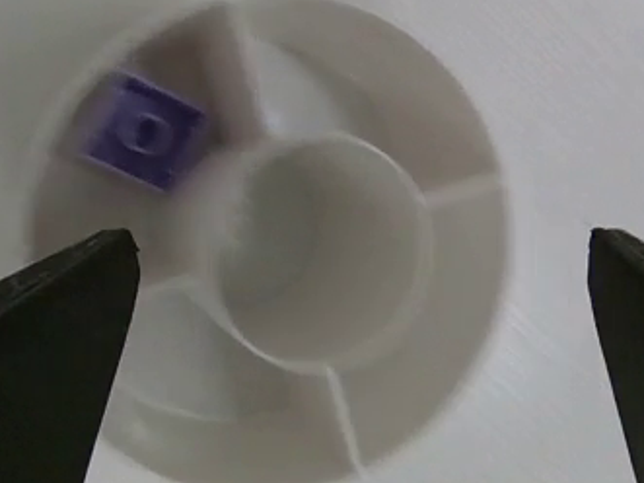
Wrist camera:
**Question:** Name the side of the round white cup where the small purple brick seen at (150, 133) isn't, left or right.
Options: left | right
**Answer:** right

**Question:** Counting the small purple brick seen at (150, 133) and the round white cup, how many lie further right in the image than the round white cup: none or one?
Options: one | none
**Answer:** none

**Question:** With y pointing up, when moving the mouse from the round white cup to the small purple brick seen at (150, 133), is the vertical offset positive or negative?
Options: negative | positive
**Answer:** positive

**Question:** In a y-up frame laid over the photo, is the y component of the offset vector from the small purple brick seen at (150, 133) toward the round white cup negative or positive?
Options: negative | positive
**Answer:** negative

